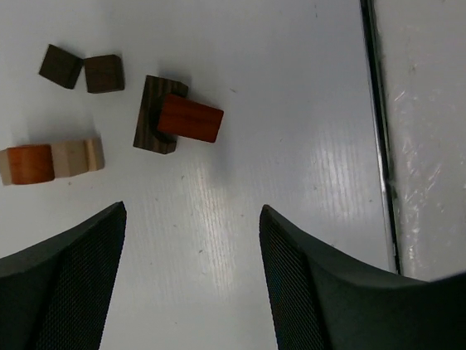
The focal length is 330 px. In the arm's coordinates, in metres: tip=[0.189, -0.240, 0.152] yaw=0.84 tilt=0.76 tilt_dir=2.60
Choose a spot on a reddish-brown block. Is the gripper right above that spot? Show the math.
Reddish-brown block: pixel (186, 119)
Going straight down, the gripper lands at: (226, 171)
Gap right in the image ≈ -0.031 m
Gap up in the image ≈ 0.046 m
Image right, in the arm's axes = (cos(yaw), sin(yaw)) = (cos(0.84), sin(0.84)) = (0.667, 0.745)
Image up, in the arm's axes = (-sin(yaw), cos(yaw)) = (-0.745, 0.667)
Move = gap right × image right + gap up × image up = -0.031 × (0.667, 0.745) + 0.046 × (-0.745, 0.667) = (-0.055, 0.008) m
Goal = tip + move = (0.189, -0.240) + (-0.055, 0.008) = (0.134, -0.232) m
Distance to move = √((-0.055)² + 0.008²) = 0.056 m
Lined up (within 0.02 m)? 0.056 ≥ 0.02, so no
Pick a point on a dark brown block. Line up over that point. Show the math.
Dark brown block: pixel (61, 66)
Going straight down, the gripper lands at: (226, 171)
Gap right in the image ≈ -0.148 m
Gap up in the image ≈ 0.092 m
Image right, in the arm's axes = (cos(yaw), sin(yaw)) = (cos(0.84), sin(0.84)) = (0.667, 0.745)
Image up, in the arm's axes = (-sin(yaw), cos(yaw)) = (-0.745, 0.667)
Move = gap right × image right + gap up × image up = -0.148 × (0.667, 0.745) + 0.092 × (-0.745, 0.667) = (-0.167, -0.049) m
Goal = tip + move = (0.189, -0.240) + (-0.167, -0.049) = (0.022, -0.289) m
Distance to move = √((-0.167)² + (-0.049)²) = 0.174 m
Lined up to begin with (within 0.02 m)? 0.174 ≥ 0.02, so no
